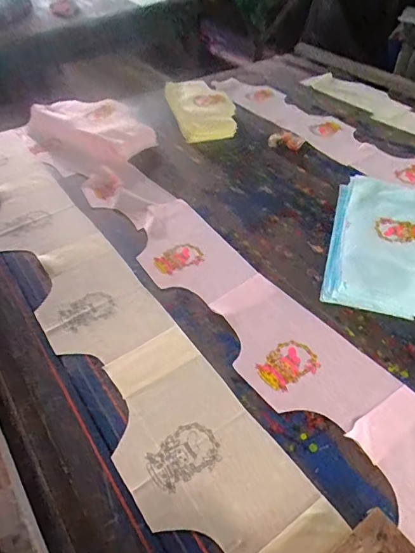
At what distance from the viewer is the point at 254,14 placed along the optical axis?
1.943 m

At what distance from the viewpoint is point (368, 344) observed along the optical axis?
606 mm

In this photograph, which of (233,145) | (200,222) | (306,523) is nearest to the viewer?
(306,523)

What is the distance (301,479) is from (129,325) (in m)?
0.311

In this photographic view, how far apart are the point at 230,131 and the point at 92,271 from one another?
19.96 inches

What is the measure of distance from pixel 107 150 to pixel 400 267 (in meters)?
0.603

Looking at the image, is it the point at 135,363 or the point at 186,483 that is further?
the point at 135,363

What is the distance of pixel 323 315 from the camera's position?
0.647m

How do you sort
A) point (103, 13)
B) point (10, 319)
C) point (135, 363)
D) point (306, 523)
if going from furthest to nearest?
point (103, 13), point (10, 319), point (135, 363), point (306, 523)

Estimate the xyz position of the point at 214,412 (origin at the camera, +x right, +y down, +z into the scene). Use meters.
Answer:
(0.009, 0.172, 0.540)

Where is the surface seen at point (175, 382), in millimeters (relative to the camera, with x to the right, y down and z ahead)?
(-43, 141, 571)

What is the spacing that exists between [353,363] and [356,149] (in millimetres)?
574

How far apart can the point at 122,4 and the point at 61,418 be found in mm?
1501

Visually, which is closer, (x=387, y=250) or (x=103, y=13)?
(x=387, y=250)

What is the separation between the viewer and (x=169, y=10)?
1.624 metres

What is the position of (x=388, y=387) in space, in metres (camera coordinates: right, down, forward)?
(0.234, 0.143, 0.553)

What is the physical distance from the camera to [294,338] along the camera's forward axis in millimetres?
610

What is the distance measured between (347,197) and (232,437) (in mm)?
486

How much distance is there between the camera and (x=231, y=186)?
0.876 meters

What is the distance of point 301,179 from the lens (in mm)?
888

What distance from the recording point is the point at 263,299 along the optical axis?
2.196ft

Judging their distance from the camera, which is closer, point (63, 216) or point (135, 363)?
point (135, 363)

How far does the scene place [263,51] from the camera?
6.989ft
